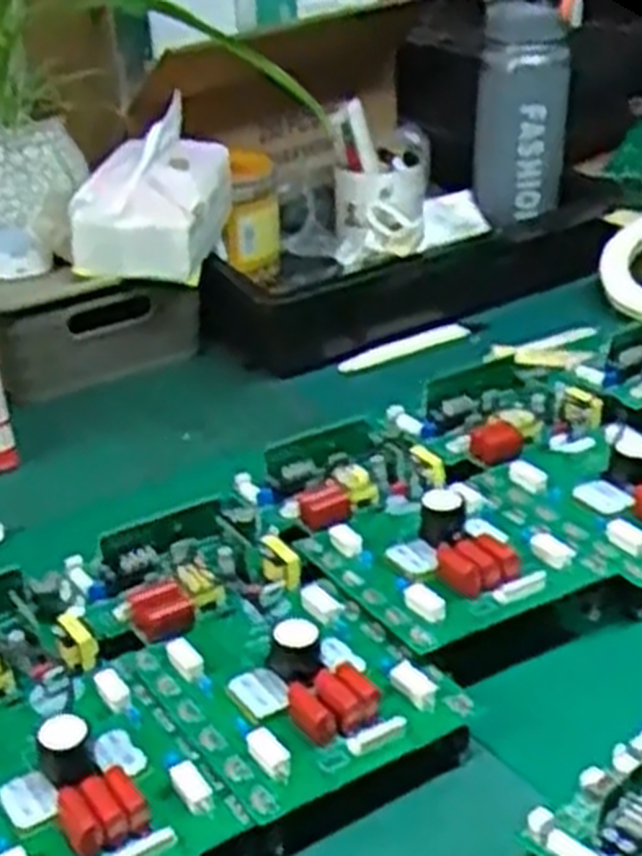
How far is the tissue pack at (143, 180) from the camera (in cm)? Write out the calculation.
Opposite edges: (176, 89), (176, 283)
Actual span ~ 15.5 cm
Apparent span = 283 - 89 = 194 px
Focal length ~ 1170 px
Distance = focal length * actual span / apparent span = 1170 * 15.5 / 194 = 93.5 cm
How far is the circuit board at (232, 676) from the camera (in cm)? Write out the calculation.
Opposite edges: (100, 538), (410, 789)
Actual span ~ 20.6 cm
Apparent span = sqrt((410 - 100)**2 + (789 - 538)**2) = 399 px
Distance = focal length * actual span / apparent span = 1170 * 20.6 / 399 = 60.4 cm
